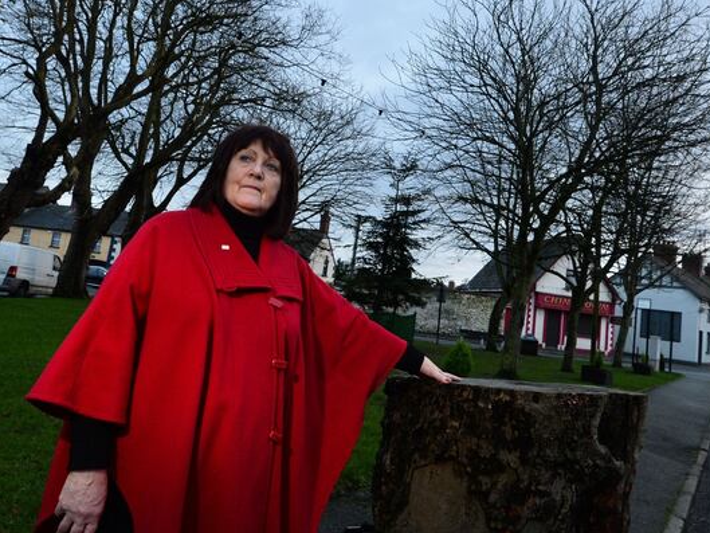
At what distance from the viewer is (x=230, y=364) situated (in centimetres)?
192

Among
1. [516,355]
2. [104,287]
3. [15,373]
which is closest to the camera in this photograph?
[104,287]

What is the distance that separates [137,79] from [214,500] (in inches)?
705

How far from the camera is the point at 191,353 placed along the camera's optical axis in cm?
189

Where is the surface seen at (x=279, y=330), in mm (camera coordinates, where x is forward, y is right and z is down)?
(2092, -254, 224)

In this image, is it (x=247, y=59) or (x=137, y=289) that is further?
(x=247, y=59)

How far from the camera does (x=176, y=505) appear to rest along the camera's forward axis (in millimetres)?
1795

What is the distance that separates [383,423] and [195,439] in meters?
1.25

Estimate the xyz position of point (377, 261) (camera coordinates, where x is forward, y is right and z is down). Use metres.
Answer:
(23.30, 0.96, -0.21)

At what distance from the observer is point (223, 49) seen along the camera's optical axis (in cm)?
1567

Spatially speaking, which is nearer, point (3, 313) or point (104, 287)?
point (104, 287)

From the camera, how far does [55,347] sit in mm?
10860

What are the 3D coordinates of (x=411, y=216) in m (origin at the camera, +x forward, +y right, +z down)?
(22.73, 2.24, -1.94)

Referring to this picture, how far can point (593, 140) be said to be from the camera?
36.5 ft

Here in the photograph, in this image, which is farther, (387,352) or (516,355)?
(516,355)

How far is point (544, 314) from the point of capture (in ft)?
144

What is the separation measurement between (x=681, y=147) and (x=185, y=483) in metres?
10.1

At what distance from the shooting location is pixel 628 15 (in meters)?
10.3

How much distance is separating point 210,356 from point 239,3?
13.7 metres

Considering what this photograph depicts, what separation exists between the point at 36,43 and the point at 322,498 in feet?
56.7

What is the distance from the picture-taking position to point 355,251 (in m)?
24.3

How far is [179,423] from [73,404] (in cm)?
28

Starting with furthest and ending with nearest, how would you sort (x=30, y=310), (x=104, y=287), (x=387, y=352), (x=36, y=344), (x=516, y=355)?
(x=30, y=310), (x=516, y=355), (x=36, y=344), (x=387, y=352), (x=104, y=287)
